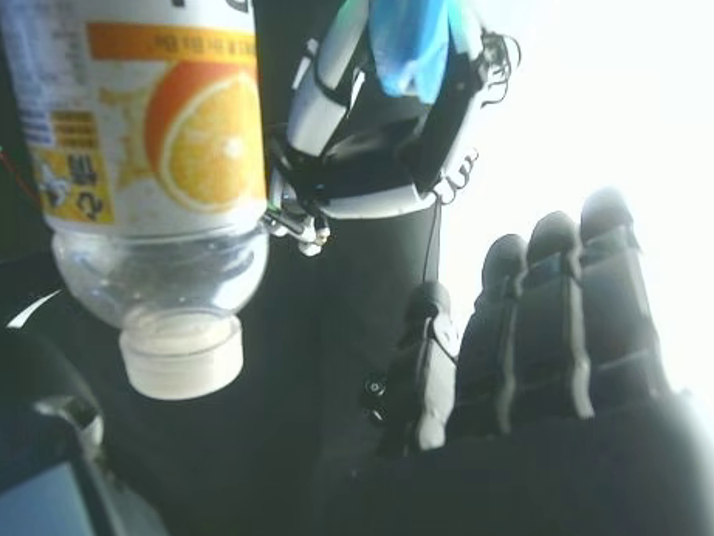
Query: Tell me how far into the scene pixel 140,118 sits, measured from the camera.
A. 11.5 cm B. 26.0 cm C. 17.3 cm D. 7.7 cm
Result: A
Query: Please tell me the depth of pixel 58,130 as seen from the camera.
A. 11.7 cm B. 22.5 cm C. 6.1 cm
Result: A
Query: What distance is pixel 144,237 from the camera at?
A. 12.6 cm B. 23.2 cm C. 6.8 cm
Result: A
